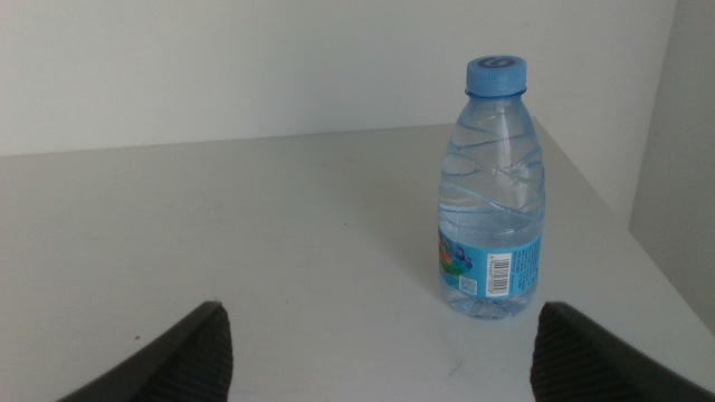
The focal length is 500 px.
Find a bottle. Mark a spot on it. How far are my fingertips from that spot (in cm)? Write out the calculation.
Where the fingertips would meet: at (385, 335), depth: about 11.9 cm
Bottle: at (492, 190), depth: about 29.6 cm
Ahead = object depth - fingertip depth = 29.6 - 11.9 = 17.7 cm
Right of the fingertips: about 7.2 cm
Down from the fingertips: about -3.8 cm
Straight-line distance = sqrt(ahead^2 + right^2 + down^2) = sqrt(17.7^2 + 7.2^2 + (-3.8)^2) = 19.5 cm
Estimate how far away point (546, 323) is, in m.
0.11
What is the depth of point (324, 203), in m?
0.49
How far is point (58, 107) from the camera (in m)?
0.62
